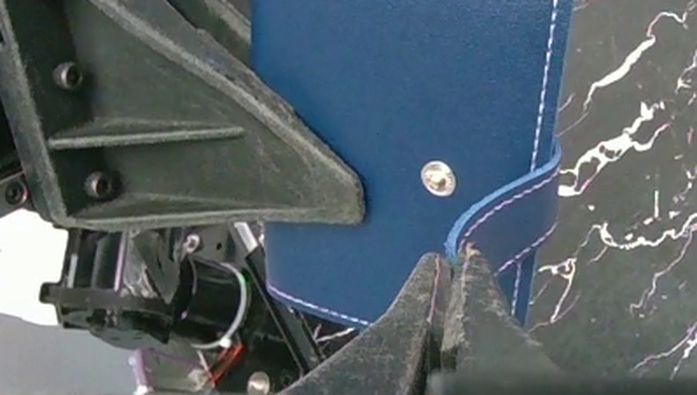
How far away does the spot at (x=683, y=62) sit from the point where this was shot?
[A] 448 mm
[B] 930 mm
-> [A]
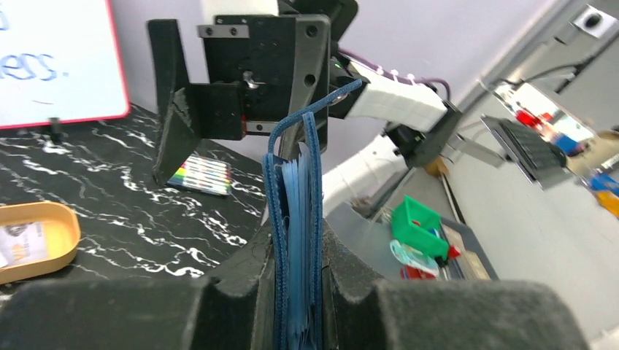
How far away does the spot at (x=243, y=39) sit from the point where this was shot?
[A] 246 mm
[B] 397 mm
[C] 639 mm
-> [A]
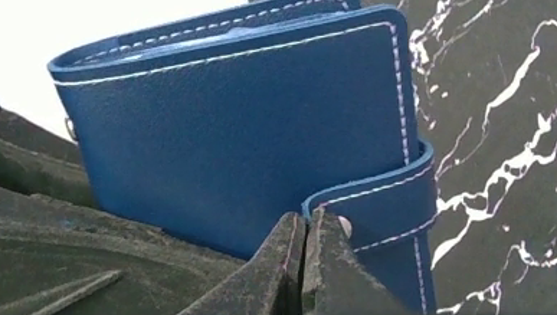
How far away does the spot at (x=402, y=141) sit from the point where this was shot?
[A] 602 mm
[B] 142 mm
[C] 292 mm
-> [B]
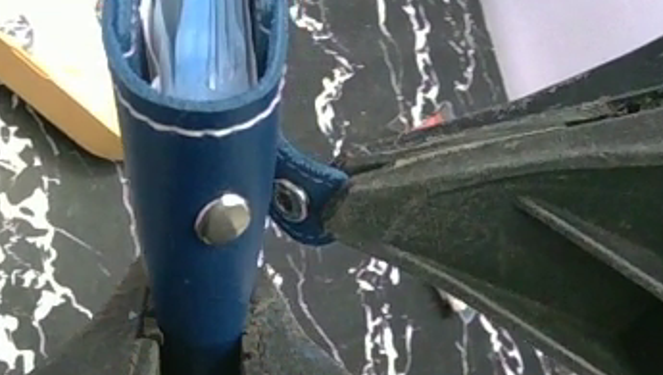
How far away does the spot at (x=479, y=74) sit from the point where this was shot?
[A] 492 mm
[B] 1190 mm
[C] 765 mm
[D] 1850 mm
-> [C]
